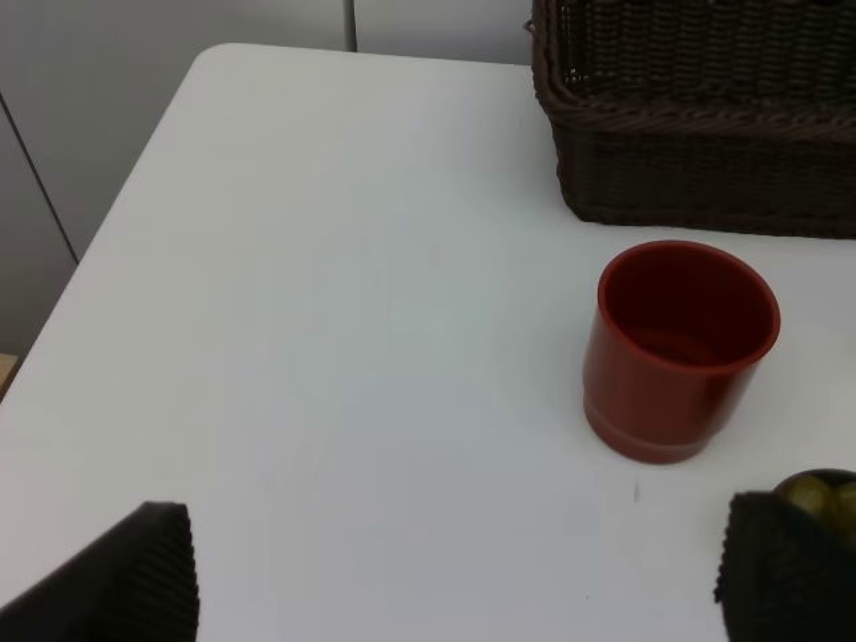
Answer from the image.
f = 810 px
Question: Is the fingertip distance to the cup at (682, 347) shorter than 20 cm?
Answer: No.

